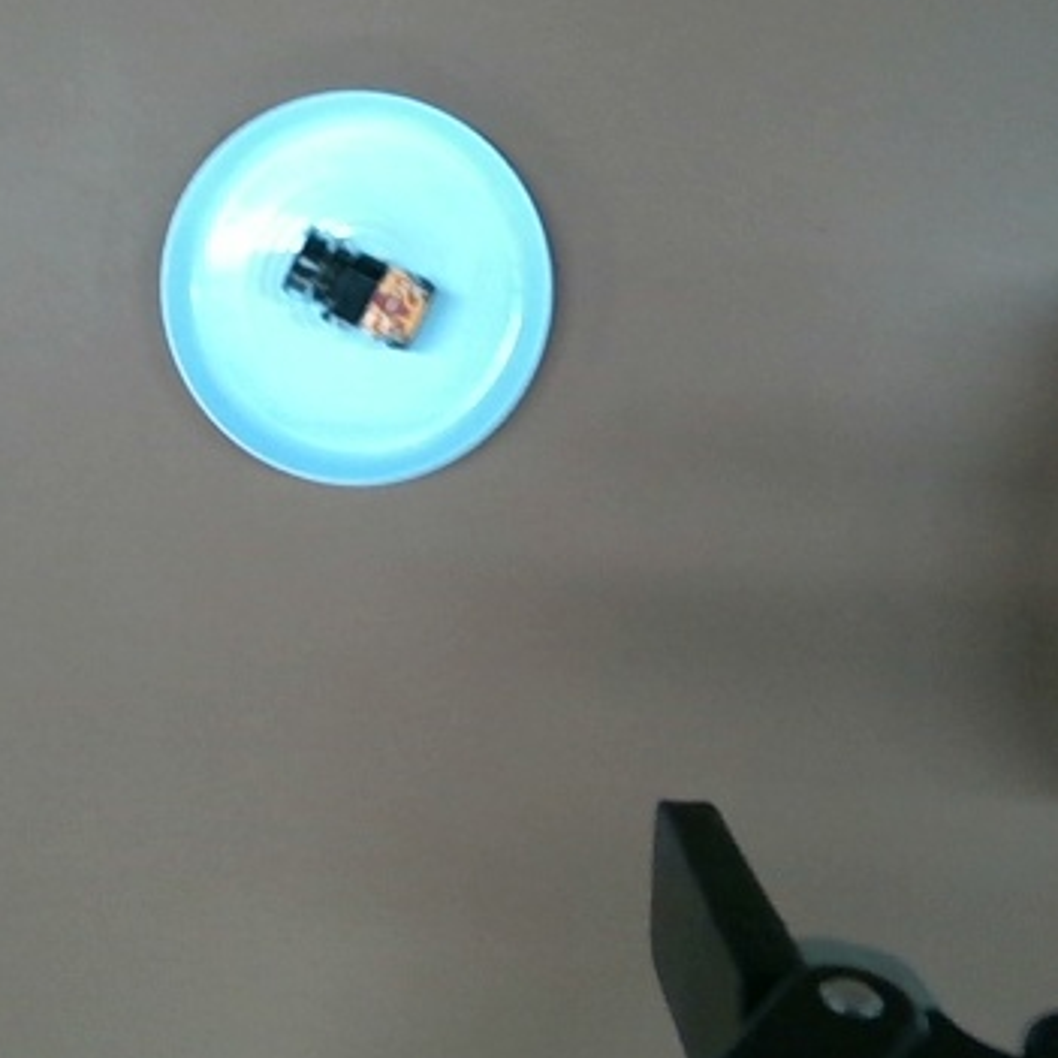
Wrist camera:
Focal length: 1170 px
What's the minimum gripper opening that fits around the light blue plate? 0.186 m
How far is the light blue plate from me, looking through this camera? 0.561 m
